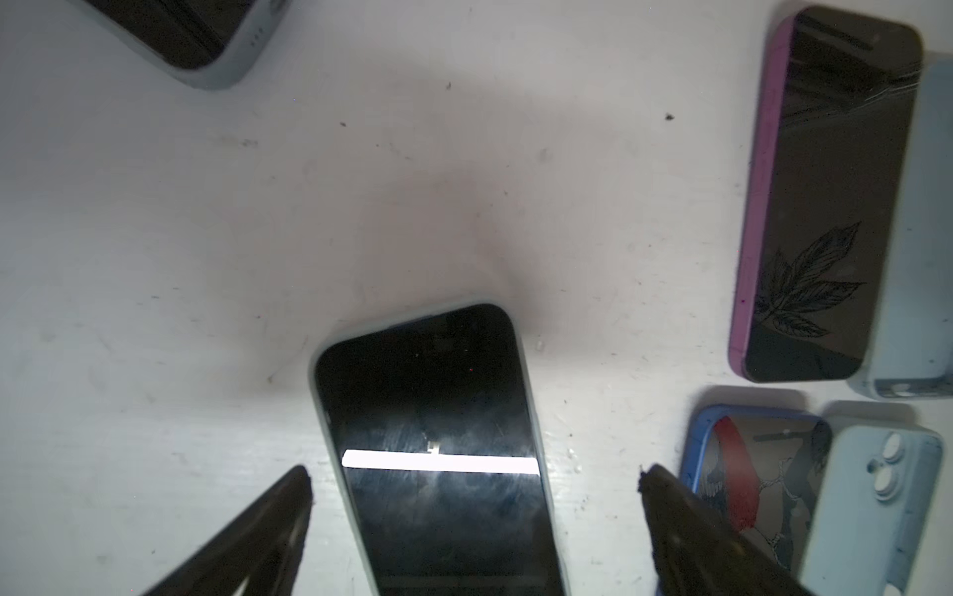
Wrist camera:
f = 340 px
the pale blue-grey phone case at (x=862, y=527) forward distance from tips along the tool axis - 4.5 cm
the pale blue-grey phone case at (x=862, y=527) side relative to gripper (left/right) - right
